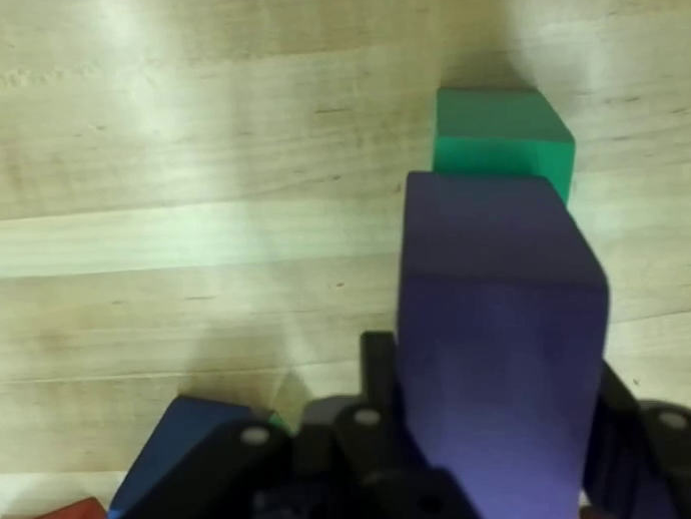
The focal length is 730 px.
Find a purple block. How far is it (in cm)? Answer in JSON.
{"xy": [502, 291], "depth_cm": 13.0}
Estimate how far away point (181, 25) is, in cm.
26.4
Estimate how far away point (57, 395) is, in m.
0.343
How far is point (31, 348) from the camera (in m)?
0.333
